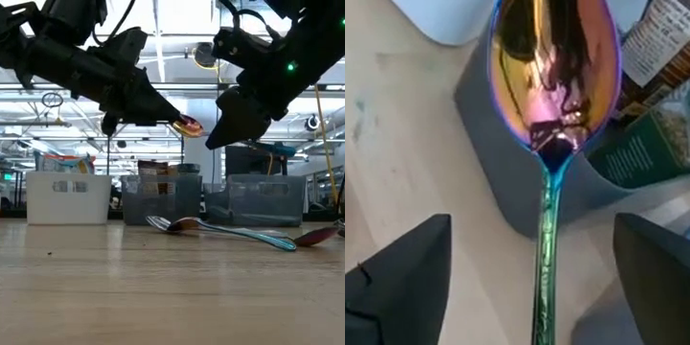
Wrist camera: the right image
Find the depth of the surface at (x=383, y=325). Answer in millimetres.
58 mm
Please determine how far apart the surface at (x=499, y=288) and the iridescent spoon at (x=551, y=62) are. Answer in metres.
0.159 m
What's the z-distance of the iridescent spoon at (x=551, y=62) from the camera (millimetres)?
107 mm
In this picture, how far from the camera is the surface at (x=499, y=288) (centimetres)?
23.6 cm
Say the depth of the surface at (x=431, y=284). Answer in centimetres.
8.3 cm
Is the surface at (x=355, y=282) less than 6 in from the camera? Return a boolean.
true
